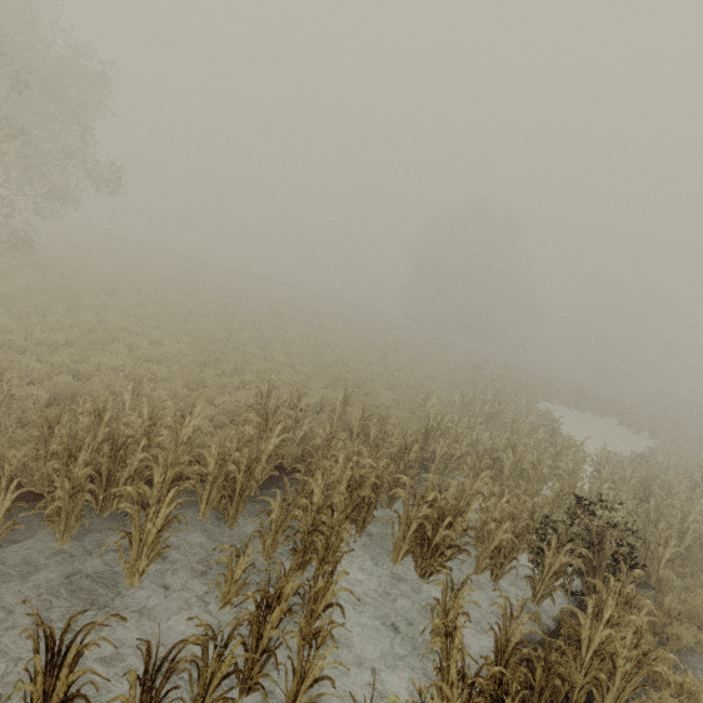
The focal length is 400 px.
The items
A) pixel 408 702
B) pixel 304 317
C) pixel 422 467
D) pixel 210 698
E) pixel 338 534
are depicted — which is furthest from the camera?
pixel 304 317

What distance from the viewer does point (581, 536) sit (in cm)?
810

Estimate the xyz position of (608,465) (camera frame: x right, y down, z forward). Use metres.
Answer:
(9.82, 4.37, 14.84)

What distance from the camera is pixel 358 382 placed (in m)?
18.0

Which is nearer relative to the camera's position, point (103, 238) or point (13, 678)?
point (13, 678)

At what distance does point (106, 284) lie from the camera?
72.0 feet

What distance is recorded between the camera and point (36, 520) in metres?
6.23

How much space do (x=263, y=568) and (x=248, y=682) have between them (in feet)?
7.01

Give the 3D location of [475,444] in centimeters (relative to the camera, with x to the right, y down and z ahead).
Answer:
(391, 292, 1233)

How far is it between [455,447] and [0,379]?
10.4 m

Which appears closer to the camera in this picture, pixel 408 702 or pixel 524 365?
pixel 408 702

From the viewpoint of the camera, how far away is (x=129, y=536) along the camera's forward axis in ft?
17.5

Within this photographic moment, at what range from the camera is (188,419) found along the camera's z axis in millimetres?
7487

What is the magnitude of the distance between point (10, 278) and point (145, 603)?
53.2 feet

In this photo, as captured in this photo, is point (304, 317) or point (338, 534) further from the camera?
point (304, 317)

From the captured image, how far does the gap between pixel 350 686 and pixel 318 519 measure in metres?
2.17

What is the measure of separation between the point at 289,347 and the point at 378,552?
14611 mm

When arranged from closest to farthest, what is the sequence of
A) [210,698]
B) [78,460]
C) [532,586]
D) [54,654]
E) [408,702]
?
1. [54,654]
2. [210,698]
3. [408,702]
4. [78,460]
5. [532,586]

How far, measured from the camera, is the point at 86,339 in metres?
12.8
